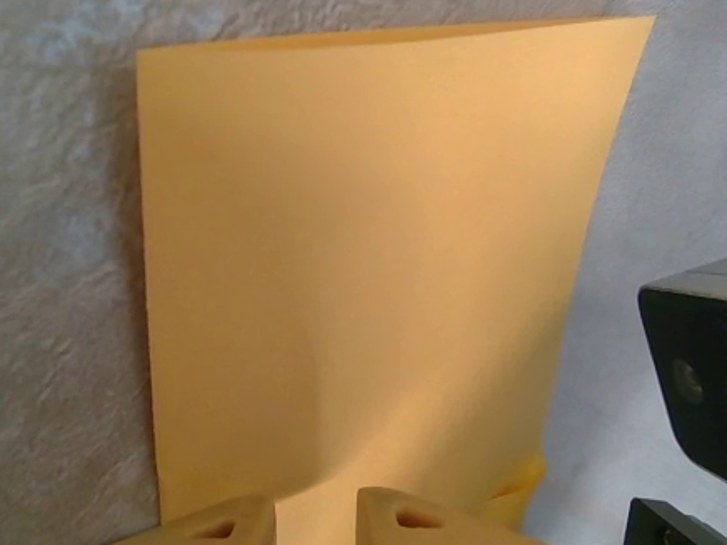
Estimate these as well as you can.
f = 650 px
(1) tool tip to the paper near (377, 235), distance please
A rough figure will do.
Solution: Estimated at 0.04 m.
